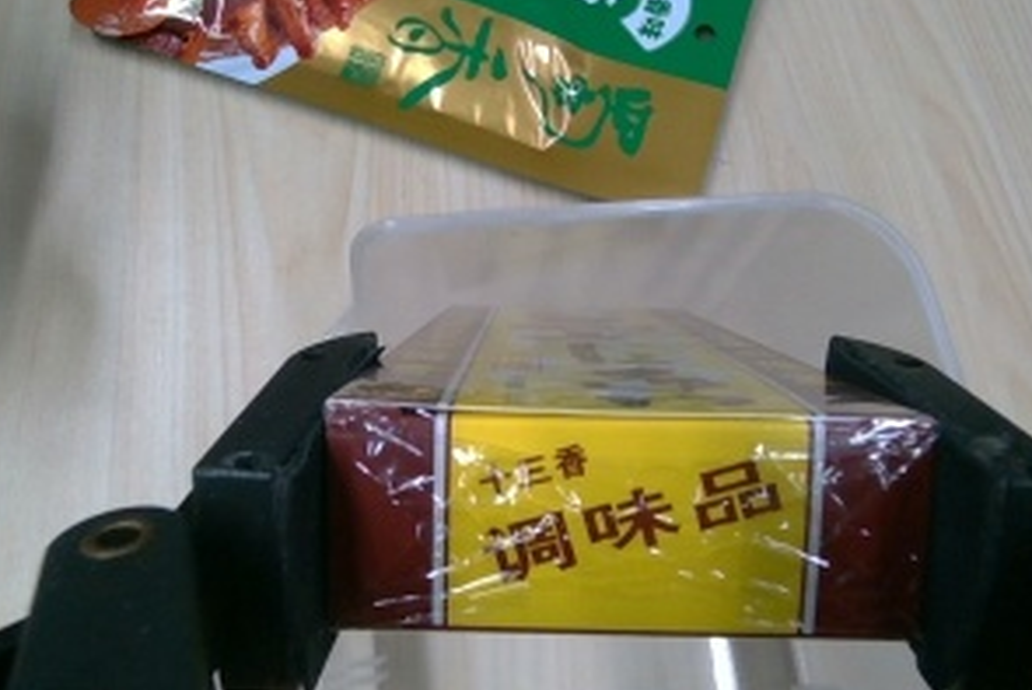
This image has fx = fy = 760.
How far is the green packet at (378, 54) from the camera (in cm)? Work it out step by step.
Actual size: about 20.7 cm
Edge pixels: (166, 54), (736, 54)
Size in the image = 736 - 166 = 570 px
Distance = focal length * actual size / size in the image = 760 * 20.7 / 570 = 27.6 cm
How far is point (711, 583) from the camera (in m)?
0.070
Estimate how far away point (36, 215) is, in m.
0.245
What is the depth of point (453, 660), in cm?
21.7
